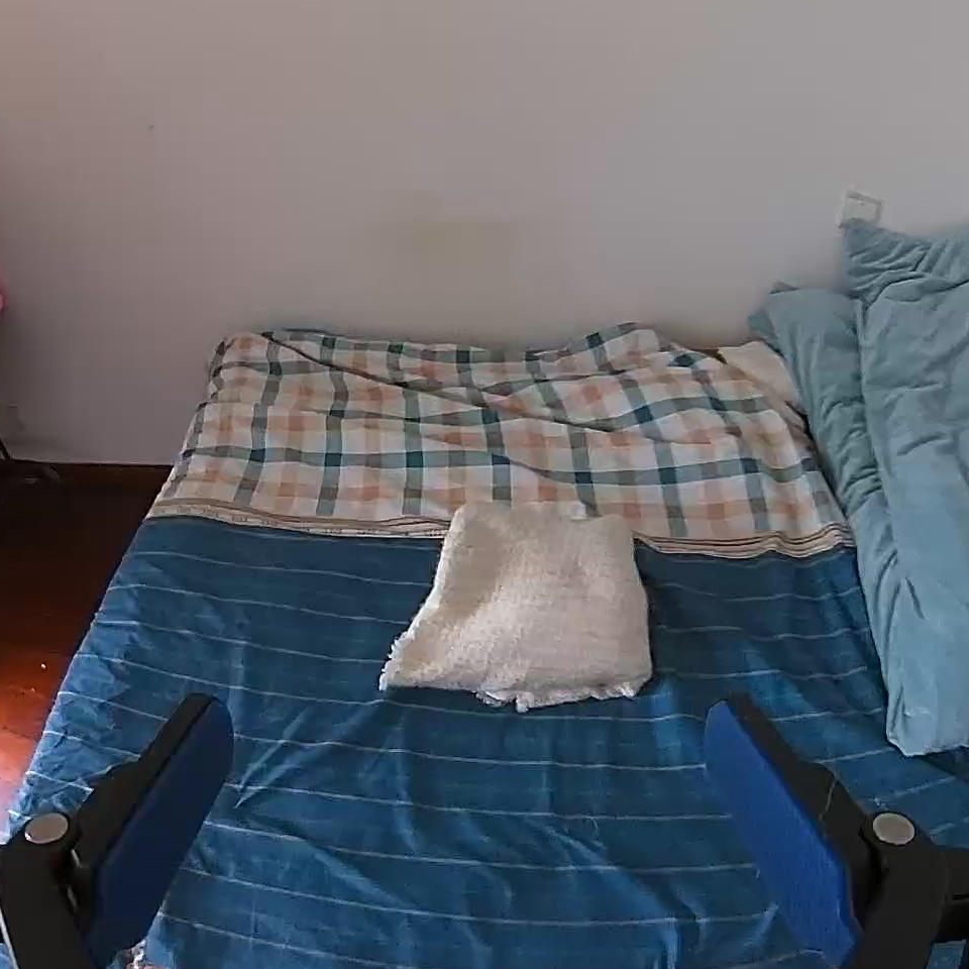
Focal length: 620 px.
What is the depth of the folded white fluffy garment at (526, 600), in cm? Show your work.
Real span: about 28.3 cm
Edge pixels: (432, 586), (649, 619)
Span in the image = sqrt((649 - 432)^2 + (619 - 586)^2) = 219 px
Depth = focal length * real span / span in the image = 620 * 28.3 / 219 = 80.1 cm
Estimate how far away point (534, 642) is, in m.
0.745
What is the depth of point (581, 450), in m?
1.017
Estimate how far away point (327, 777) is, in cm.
66.9
